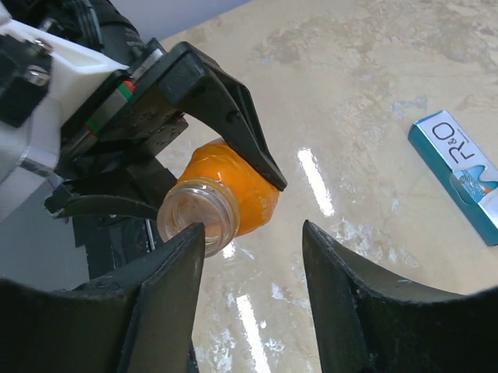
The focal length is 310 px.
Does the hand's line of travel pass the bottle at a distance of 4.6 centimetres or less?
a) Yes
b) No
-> a
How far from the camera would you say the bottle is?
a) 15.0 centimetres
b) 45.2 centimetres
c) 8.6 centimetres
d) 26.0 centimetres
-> a
